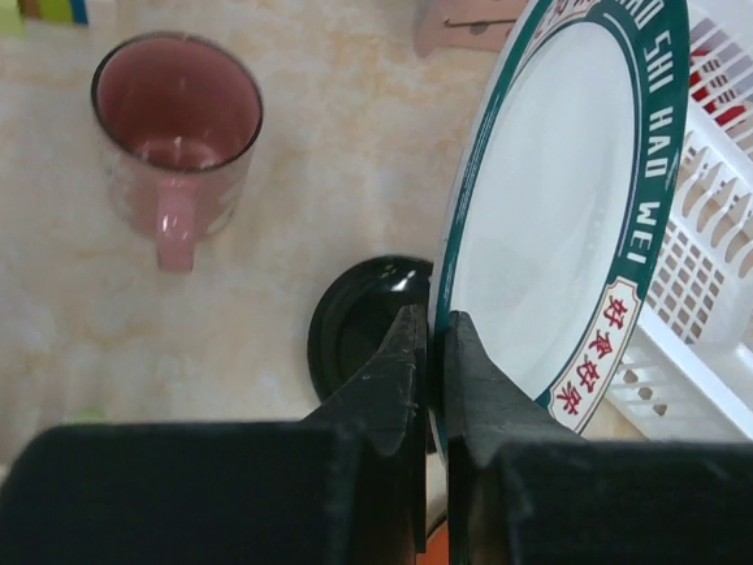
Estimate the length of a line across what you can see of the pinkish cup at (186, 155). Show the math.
True span ≈ 12.8 cm
Edges: (164, 33), (201, 236)
Span in the image = √((201 - 164)² + (236 - 33)²) = 206 px
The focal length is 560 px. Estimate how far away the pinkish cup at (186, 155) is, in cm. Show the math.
Distance = focal length × true span / span in the image = 560 × 12.8 / 206 = 34.8 cm
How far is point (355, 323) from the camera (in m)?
0.417
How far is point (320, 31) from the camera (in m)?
0.503
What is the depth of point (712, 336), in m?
0.569
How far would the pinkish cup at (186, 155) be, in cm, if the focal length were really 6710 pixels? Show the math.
Distance = focal length × true span / span in the image = 6710 × 12.8 / 206 = 416.9 cm
